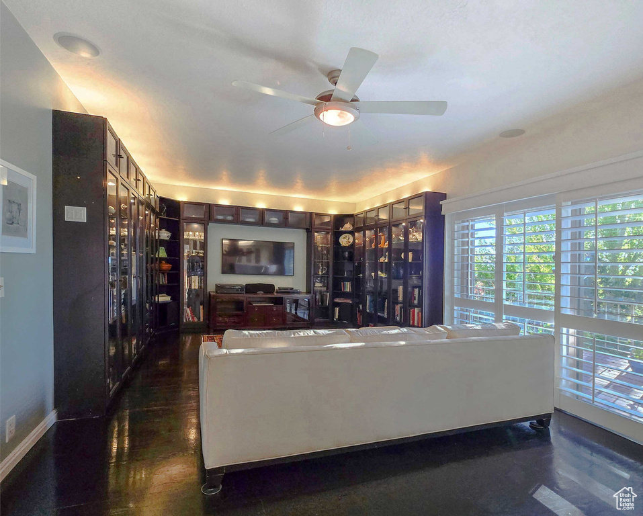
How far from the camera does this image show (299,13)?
186 centimetres

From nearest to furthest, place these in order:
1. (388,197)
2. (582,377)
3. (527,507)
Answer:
(527,507), (582,377), (388,197)

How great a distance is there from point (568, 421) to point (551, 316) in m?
0.91

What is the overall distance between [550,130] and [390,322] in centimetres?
334

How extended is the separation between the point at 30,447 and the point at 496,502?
9.08 feet

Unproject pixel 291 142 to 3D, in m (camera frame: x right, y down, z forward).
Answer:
(-0.34, -1.30, 3.80)

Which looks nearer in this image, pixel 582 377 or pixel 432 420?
pixel 432 420

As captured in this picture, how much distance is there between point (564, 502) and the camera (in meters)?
1.73

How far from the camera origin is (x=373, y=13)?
1.85 metres

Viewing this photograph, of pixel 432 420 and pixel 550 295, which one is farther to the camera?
pixel 550 295

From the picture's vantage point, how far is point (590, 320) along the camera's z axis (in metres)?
2.78

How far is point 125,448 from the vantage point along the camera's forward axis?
7.18 ft

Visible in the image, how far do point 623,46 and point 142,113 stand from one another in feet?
12.0

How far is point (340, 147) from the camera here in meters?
3.95

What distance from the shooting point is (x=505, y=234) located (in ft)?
12.0

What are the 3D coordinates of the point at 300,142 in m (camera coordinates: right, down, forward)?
(-0.24, -1.30, 3.81)

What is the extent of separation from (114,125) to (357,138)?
2486 mm

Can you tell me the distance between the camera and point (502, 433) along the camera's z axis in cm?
247

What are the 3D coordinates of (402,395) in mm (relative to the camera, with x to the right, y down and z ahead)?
(507, 863, 2123)

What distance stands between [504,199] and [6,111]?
410 centimetres

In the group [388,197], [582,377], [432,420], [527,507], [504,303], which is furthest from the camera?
[388,197]

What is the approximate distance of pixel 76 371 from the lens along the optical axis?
258cm

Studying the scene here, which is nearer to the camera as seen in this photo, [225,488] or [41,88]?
[225,488]
